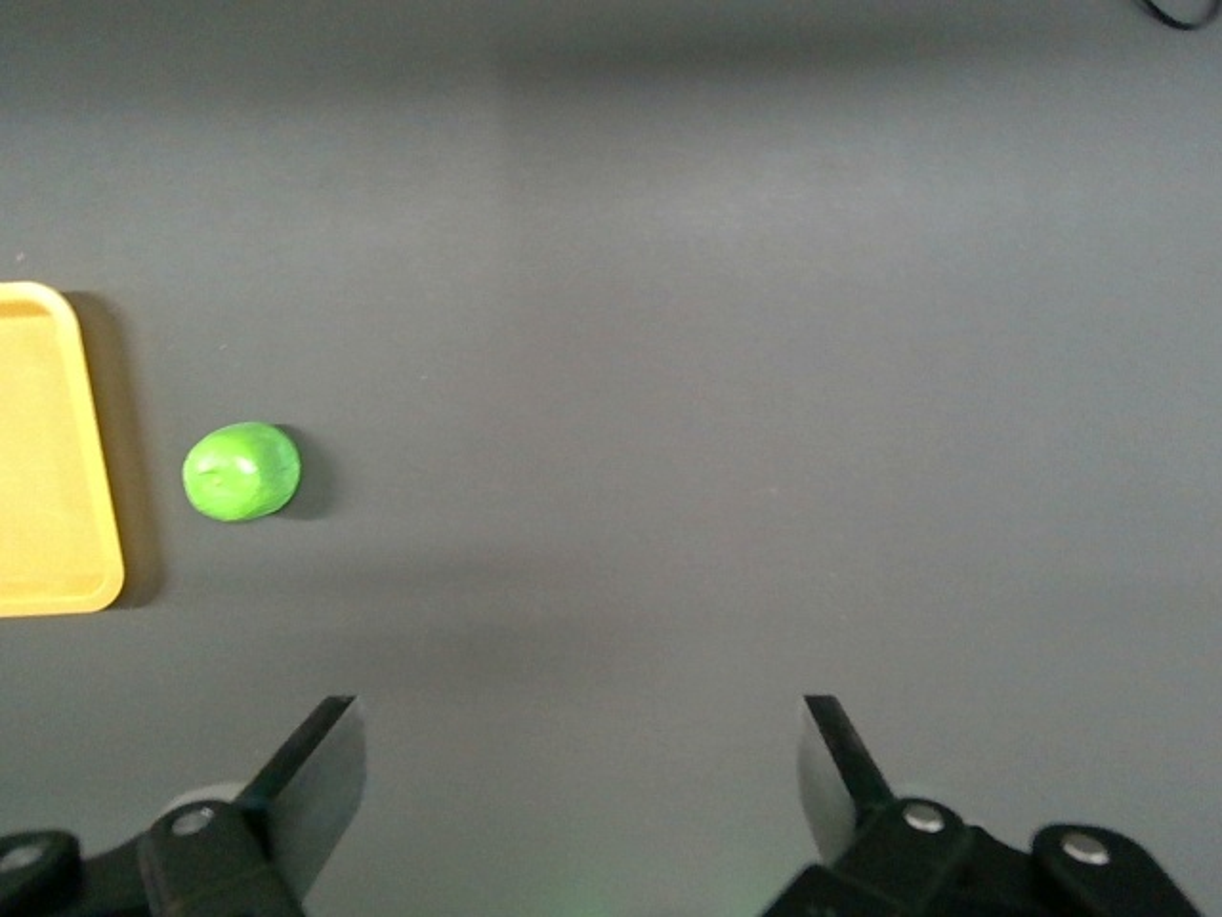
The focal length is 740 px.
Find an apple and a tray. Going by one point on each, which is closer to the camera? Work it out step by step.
Apple: at (243, 470), depth ≈ 53.9 cm
Tray: at (48, 459), depth ≈ 61.0 cm
Depths: 53.9 < 61.0
Closer: apple
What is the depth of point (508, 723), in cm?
63.8
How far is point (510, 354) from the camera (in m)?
0.583
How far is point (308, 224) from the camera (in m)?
0.571
